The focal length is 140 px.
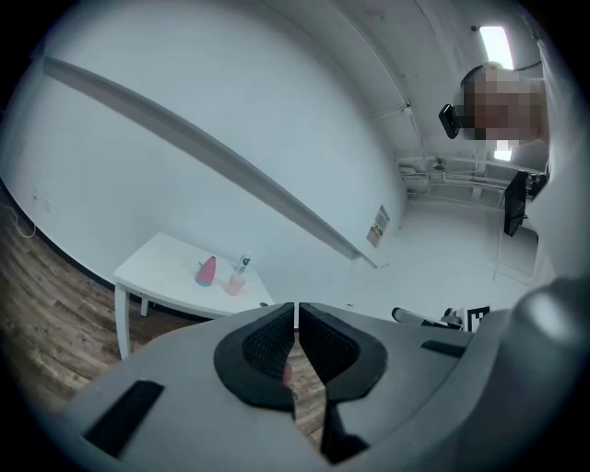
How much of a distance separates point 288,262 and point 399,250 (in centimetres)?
200.7

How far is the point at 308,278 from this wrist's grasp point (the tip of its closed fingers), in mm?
1565

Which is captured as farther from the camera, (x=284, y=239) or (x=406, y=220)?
(x=406, y=220)

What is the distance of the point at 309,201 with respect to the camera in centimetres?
116.9

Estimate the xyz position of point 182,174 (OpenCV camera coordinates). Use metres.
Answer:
(-0.803, -0.438, 0.767)

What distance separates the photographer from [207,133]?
2.175ft

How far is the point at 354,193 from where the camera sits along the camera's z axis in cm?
143.7

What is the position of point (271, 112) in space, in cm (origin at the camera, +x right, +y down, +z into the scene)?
(-19.0, -91.1, 81.2)

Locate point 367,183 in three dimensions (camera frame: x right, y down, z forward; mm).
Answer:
(844, -643, 1522)

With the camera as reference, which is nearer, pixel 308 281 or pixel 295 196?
pixel 295 196

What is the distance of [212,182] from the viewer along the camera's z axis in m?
0.889

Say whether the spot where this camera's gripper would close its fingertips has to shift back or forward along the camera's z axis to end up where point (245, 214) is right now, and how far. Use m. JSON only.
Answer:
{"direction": "forward", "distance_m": 0.966}

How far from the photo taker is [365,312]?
2.020m

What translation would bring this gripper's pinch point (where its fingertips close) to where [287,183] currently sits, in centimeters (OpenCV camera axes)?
(-8.7, -46.2, 91.8)

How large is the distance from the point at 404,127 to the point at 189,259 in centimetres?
265.7

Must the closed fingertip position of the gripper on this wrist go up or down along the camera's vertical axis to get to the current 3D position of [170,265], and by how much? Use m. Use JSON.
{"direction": "down", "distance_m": 0.089}

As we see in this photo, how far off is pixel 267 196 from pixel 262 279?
0.780 m

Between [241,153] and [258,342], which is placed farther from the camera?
[241,153]

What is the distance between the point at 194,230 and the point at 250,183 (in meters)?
0.559

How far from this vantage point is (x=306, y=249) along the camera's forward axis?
4.863ft

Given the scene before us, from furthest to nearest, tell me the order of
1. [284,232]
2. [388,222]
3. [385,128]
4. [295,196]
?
[388,222]
[385,128]
[284,232]
[295,196]

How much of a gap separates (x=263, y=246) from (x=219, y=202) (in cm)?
52.0

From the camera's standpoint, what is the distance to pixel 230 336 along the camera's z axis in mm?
60

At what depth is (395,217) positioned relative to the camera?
6.983ft

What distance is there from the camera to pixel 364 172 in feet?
4.765

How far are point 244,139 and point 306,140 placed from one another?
50.2 cm

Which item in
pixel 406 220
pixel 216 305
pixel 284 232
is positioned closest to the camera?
pixel 216 305
